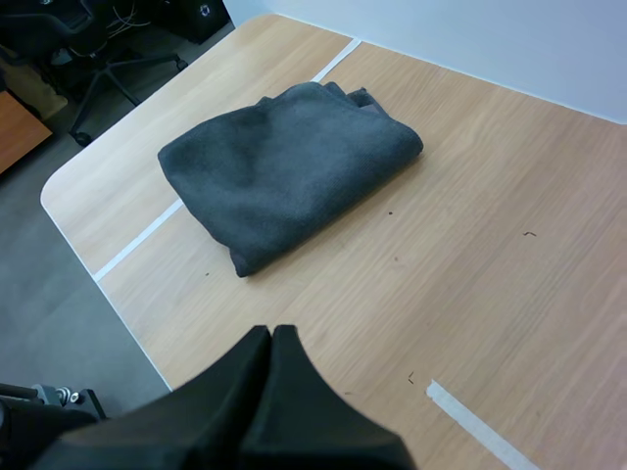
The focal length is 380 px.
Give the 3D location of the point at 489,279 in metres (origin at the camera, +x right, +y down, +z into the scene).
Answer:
(0.139, 0.034, 0.305)

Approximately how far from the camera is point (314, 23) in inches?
21.66

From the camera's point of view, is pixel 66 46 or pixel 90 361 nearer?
pixel 90 361

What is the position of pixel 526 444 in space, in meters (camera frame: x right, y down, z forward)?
(0.136, 0.135, 0.245)

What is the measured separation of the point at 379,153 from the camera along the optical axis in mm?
354

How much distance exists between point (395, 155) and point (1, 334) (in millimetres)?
1570

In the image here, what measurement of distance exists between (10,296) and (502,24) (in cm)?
172.7

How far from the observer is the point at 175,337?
34.8cm

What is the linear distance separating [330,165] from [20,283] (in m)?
1.565

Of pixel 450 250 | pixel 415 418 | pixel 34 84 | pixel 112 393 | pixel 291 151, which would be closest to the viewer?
pixel 415 418

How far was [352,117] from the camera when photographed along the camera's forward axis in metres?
0.397

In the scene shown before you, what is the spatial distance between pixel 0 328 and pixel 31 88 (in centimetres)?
125.0

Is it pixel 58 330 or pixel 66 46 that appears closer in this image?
pixel 58 330

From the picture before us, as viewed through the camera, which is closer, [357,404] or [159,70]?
[357,404]

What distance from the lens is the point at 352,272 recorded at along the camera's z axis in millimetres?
338

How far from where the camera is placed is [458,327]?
0.293 meters

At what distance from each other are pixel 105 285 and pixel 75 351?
1.014 metres

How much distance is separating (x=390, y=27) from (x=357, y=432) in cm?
49.7

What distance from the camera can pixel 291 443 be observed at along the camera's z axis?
54mm

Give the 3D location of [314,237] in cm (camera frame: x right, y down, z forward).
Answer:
(-0.3, -0.1, 36.7)

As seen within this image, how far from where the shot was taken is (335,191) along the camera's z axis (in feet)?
1.145

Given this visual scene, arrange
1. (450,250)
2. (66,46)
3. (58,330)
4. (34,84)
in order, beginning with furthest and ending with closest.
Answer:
(34,84) → (66,46) → (58,330) → (450,250)

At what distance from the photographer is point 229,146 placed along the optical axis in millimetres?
383
